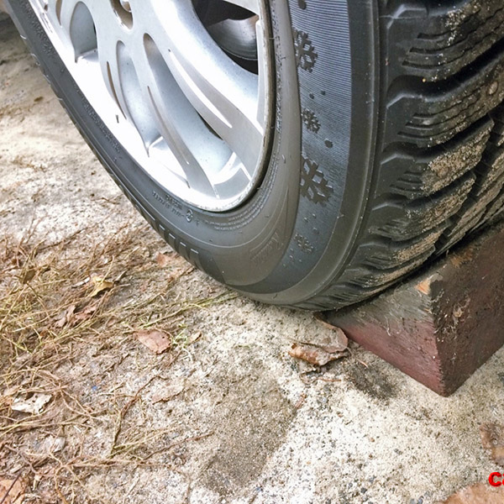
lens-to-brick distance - 763 mm
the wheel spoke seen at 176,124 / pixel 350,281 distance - 239 mm
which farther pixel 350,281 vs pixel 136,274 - Pixel 136,274
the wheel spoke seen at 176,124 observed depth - 846 mm
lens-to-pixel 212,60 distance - 764 mm
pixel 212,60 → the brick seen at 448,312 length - 291 mm
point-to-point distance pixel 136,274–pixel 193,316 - 115 mm
